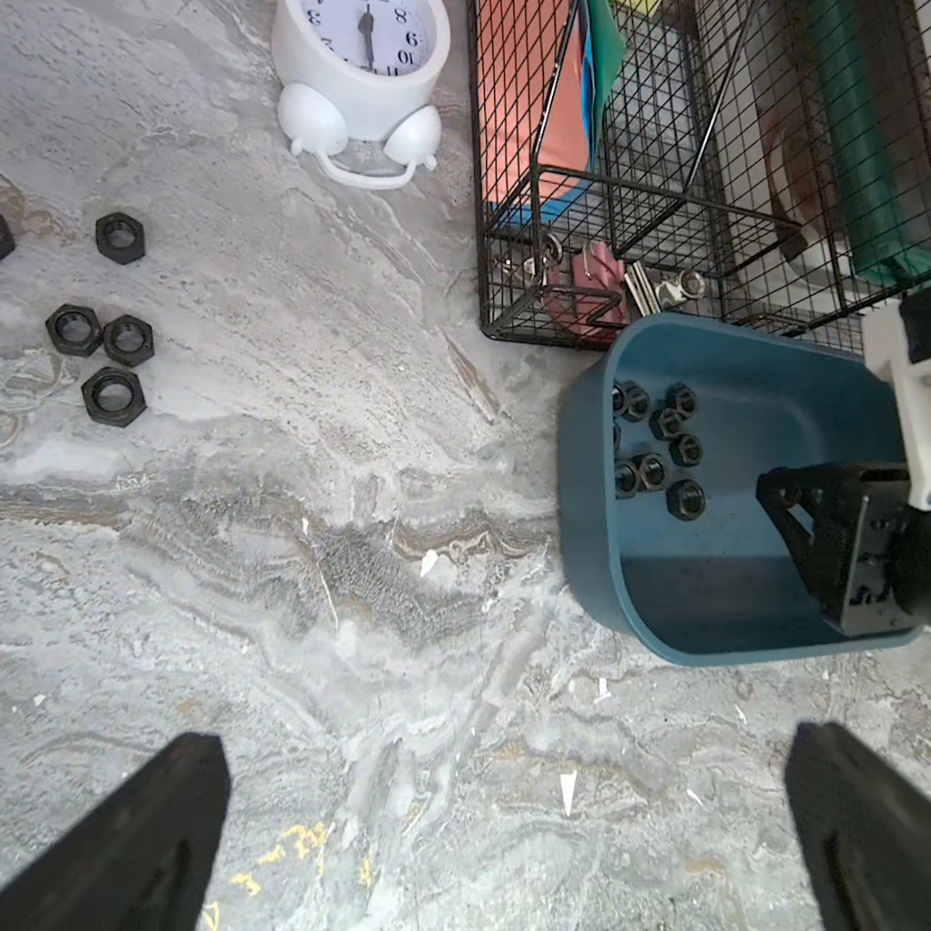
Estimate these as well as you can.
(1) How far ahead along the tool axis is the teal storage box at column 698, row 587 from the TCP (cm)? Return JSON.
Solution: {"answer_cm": 21.2}
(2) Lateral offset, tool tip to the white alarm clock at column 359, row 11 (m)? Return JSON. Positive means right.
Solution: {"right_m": -0.076}
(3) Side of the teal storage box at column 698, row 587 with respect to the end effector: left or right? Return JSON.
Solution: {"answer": "right"}
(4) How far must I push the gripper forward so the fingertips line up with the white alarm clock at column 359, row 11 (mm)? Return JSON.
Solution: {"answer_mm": 301}
